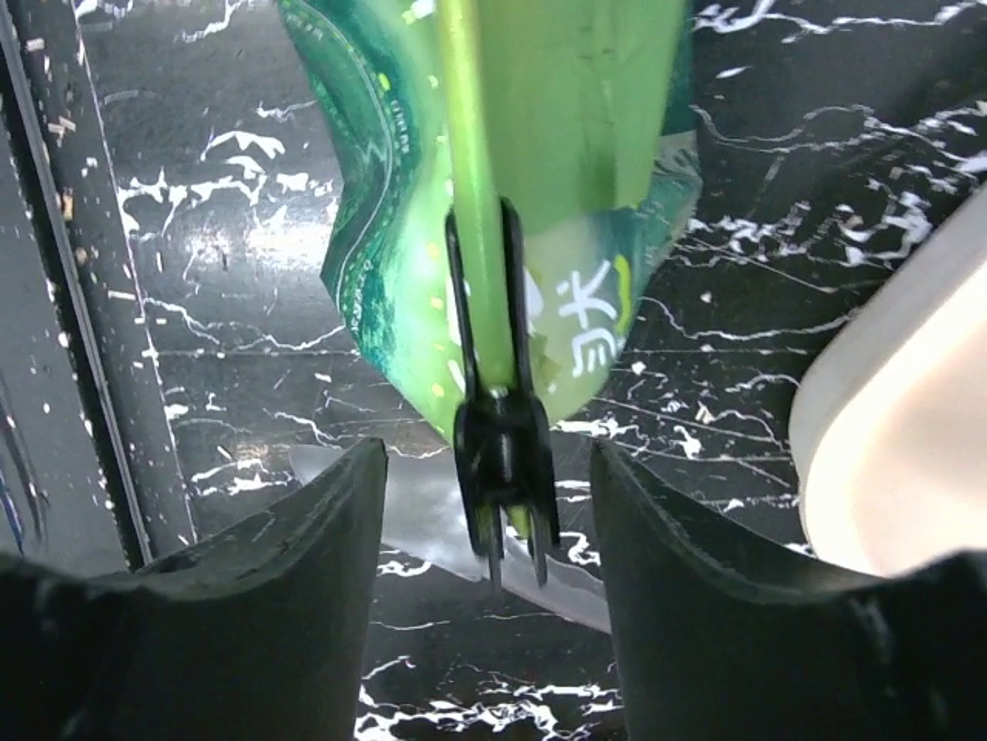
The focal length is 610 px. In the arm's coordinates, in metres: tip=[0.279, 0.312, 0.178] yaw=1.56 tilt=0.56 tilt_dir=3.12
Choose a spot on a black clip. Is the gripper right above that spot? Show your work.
Black clip: pixel (505, 466)
Going straight down, the gripper lands at: (492, 455)
Error right in the picture ≈ 0.003 m
Error up in the picture ≈ 0.006 m
Picture right, in the arm's axes = (cos(yaw), sin(yaw)) = (cos(1.56), sin(1.56)) = (0.011, 1.000)
Picture up, in the arm's axes = (-sin(yaw), cos(yaw)) = (-1.000, 0.011)
Move = error right × picture right + error up × picture up = 0.003 × (0.011, 1.000) + 0.006 × (-1.000, 0.011) = (-0.006, 0.003) m
Goal = tip + move = (0.279, 0.312) + (-0.006, 0.003) = (0.273, 0.315) m
Distance to move = √((-0.006)² + 0.003²) = 0.007 m
Lined up (within 0.02 m)? 0.007 < 0.02, so yes
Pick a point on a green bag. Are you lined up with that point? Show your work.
Green bag: pixel (583, 77)
Going straight down, the gripper lands at: (492, 455)
Error right in the picture ≈ 0.022 m
Error up in the picture ≈ 0.087 m
Picture right, in the arm's axes = (cos(yaw), sin(yaw)) = (cos(1.56), sin(1.56)) = (0.011, 1.000)
Picture up, in the arm's axes = (-sin(yaw), cos(yaw)) = (-1.000, 0.011)
Move = error right × picture right + error up × picture up = 0.022 × (0.011, 1.000) + 0.087 × (-1.000, 0.011) = (-0.087, 0.023) m
Goal = tip + move = (0.279, 0.312) + (-0.087, 0.023) = (0.192, 0.335) m
Distance to move = √((-0.087)² + 0.023²) = 0.090 m
Lined up (within 0.02 m)? 0.090 ≥ 0.02, so no
